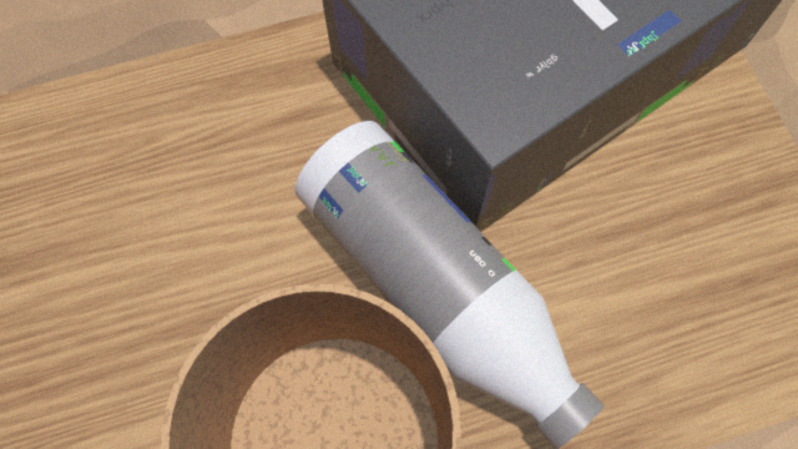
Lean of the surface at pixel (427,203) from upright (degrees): 64
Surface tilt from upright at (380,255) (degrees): 46
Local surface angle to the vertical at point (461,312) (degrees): 68
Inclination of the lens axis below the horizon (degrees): 69
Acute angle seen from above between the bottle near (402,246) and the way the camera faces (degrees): 39
